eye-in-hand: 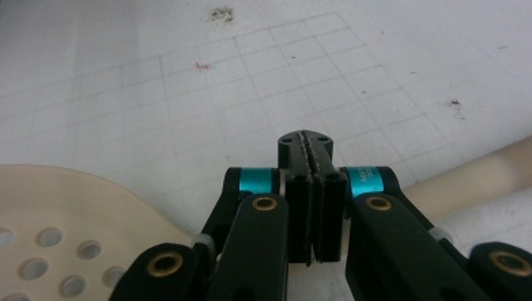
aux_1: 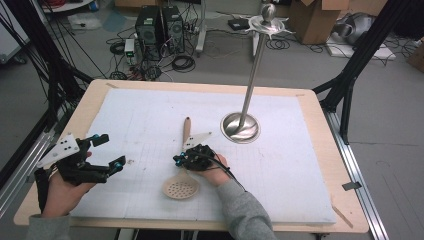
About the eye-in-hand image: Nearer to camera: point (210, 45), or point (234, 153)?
point (234, 153)

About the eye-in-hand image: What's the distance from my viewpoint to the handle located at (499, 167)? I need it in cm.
11.1 cm

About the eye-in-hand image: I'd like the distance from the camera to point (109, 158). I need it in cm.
14.0 cm

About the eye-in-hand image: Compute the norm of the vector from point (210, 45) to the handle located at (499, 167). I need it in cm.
16.3 cm

